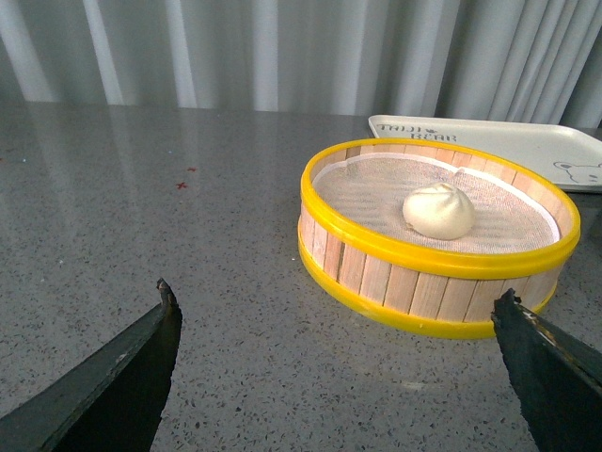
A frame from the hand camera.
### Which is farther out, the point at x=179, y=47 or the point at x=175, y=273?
point at x=179, y=47

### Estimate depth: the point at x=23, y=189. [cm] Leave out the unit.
41.5

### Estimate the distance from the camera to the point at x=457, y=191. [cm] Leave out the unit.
30.8

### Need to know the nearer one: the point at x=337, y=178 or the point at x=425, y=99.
point at x=337, y=178

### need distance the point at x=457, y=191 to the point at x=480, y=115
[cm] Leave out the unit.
50.7

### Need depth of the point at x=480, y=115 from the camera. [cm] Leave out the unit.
72.3

